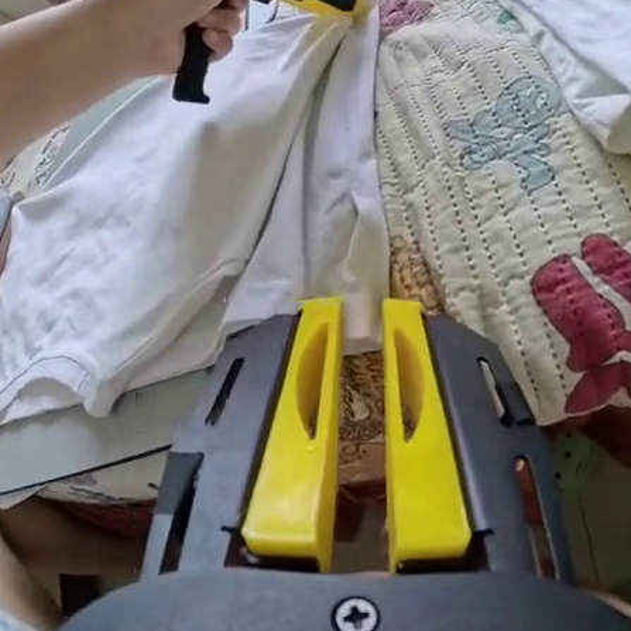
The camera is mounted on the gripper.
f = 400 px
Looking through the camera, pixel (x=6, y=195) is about 35 in away.
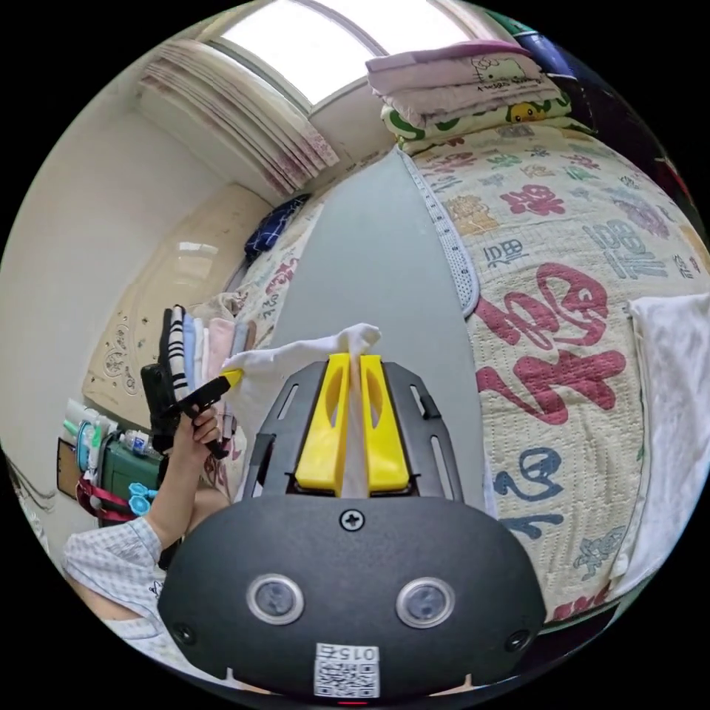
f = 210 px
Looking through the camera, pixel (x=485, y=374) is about 11 in away.
